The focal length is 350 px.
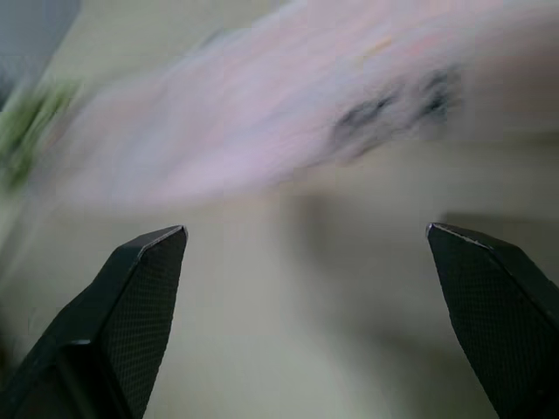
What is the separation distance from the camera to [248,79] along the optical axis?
19.5 cm

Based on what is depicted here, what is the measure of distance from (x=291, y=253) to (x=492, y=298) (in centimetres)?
7.7

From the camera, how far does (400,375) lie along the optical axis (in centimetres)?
9.5

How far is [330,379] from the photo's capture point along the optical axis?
0.111m

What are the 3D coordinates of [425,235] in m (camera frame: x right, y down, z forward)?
(0.046, 0.008, 0.106)

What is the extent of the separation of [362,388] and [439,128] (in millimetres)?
85

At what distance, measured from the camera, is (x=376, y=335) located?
0.344 ft

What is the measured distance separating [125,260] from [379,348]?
7.7cm

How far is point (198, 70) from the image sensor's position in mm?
235

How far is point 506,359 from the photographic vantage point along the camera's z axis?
2.66 inches

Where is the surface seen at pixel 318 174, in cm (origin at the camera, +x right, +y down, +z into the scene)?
(1.8, -1.4, 14.1)

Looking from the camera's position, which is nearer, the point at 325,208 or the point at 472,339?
the point at 472,339

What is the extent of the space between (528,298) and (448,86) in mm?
77

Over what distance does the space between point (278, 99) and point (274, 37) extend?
47 mm

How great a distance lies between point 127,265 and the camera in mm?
68

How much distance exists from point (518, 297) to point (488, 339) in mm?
14

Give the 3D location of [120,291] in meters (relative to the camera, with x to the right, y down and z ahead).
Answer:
(-0.028, 0.015, 0.062)

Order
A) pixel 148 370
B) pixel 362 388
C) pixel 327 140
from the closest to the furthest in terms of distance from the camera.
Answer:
pixel 148 370 → pixel 362 388 → pixel 327 140

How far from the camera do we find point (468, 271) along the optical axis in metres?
0.080

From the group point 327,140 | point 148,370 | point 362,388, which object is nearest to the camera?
point 148,370

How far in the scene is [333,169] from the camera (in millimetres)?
136

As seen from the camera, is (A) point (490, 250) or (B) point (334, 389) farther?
(B) point (334, 389)

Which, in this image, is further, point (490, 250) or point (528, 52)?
point (528, 52)
